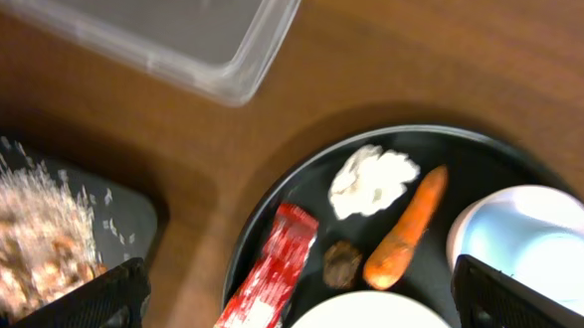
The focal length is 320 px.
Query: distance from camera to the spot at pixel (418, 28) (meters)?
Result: approx. 0.329 meters
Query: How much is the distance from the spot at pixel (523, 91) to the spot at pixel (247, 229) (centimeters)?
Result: approx. 30.8 centimeters
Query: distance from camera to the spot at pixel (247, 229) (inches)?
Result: approx. 12.1 inches
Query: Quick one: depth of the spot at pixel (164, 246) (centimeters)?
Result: approx. 33.2 centimeters
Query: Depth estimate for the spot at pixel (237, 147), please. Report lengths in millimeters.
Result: approx. 334 millimeters
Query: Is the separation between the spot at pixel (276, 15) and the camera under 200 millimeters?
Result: nope
